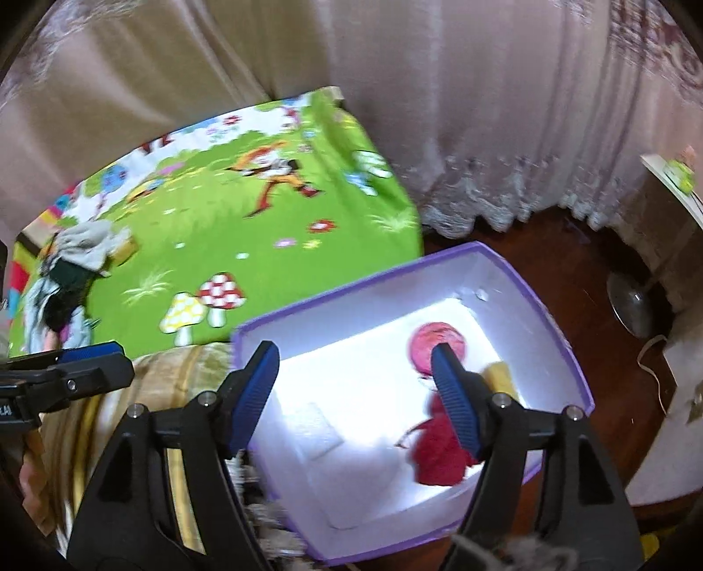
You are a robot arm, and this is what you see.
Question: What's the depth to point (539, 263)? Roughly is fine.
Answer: around 105 centimetres

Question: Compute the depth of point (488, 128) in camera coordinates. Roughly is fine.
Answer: around 65 centimetres

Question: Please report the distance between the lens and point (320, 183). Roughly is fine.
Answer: around 41 centimetres

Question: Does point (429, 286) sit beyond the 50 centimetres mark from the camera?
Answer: no

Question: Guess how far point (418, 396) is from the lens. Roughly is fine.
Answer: around 30 centimetres

